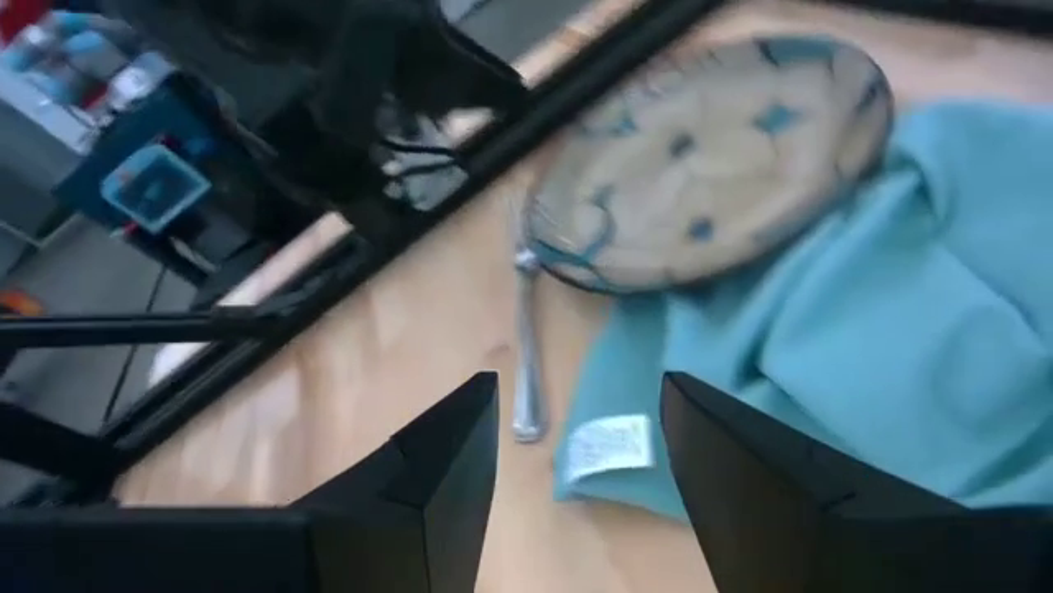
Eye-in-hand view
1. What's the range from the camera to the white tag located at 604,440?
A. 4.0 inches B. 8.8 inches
B
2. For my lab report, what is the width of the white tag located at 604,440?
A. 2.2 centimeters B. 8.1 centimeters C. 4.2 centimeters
A
